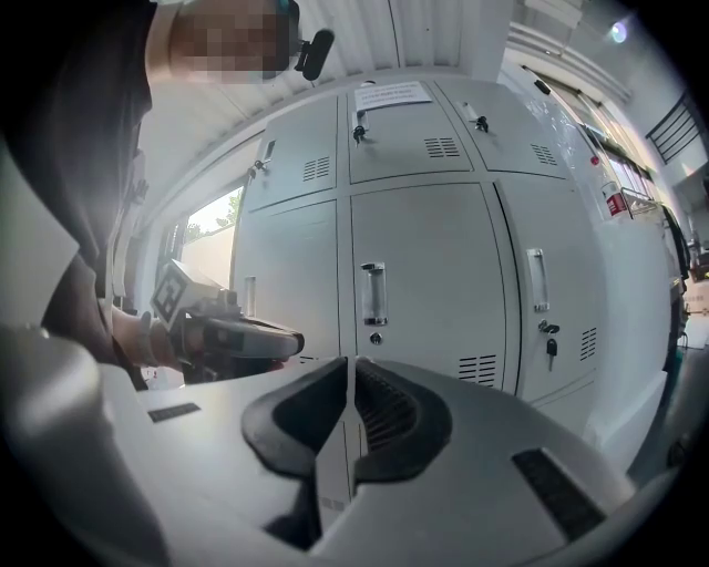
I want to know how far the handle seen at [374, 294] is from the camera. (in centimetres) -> 28.7 cm
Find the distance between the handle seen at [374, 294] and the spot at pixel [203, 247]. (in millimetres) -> 2464 mm
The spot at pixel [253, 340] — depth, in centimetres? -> 14.0 cm
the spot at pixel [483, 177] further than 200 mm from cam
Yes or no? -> yes
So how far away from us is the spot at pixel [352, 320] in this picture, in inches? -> 11.5 in
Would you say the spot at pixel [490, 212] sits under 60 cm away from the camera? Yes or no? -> yes
